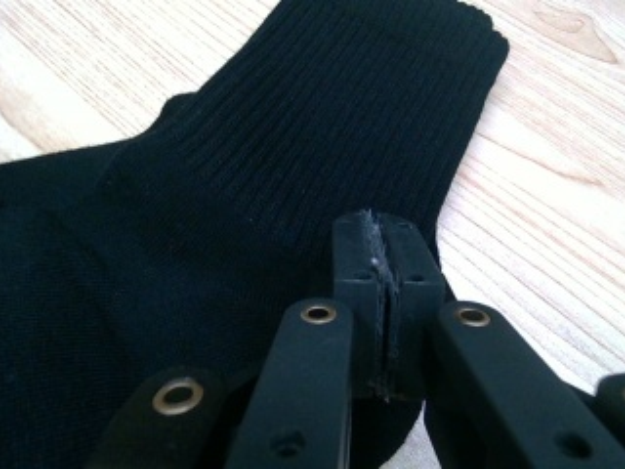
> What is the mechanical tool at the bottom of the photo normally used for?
Grasping and moving things
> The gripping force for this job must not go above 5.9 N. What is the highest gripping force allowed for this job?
5.9 N
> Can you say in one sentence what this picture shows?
A dark robot gripper with its jaws closed is over a black ribbed knit item that looks like a sock, lying on a light wood-grain surface.
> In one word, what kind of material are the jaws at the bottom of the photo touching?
Fabric
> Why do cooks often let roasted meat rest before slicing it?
Resting helps the meat keep more of its juices when it is cut.
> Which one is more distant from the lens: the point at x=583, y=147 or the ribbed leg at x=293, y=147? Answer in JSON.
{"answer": "point at x=583, y=147"}
